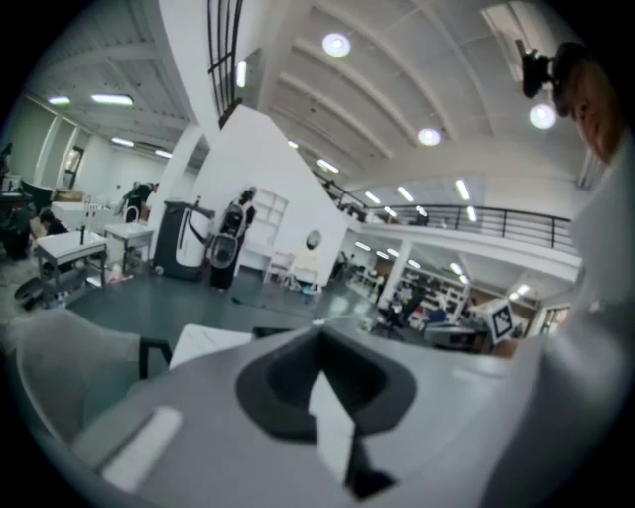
pixel [407, 271] distance from viewpoint: 4.3 m
pixel [282, 246] camera depth: 3.4 m
direct distance pixel [421, 291]–pixel [234, 317]: 2.8 m
farther item, pixel [234, 317] vs pixel [304, 189]: pixel [304, 189]
